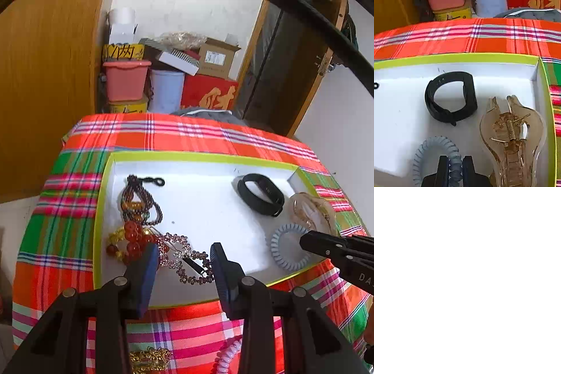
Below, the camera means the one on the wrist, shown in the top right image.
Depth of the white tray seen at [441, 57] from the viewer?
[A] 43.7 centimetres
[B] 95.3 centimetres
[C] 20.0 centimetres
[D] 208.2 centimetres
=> C
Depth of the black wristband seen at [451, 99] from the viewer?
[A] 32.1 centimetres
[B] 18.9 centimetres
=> B
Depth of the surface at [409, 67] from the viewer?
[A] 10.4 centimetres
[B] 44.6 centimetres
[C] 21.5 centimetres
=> C
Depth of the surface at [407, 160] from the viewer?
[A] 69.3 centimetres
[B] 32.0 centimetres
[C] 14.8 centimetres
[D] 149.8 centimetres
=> C
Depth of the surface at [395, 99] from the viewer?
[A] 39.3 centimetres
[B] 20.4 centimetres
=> B
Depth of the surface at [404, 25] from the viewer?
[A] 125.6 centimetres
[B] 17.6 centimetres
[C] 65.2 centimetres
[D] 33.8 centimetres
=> C
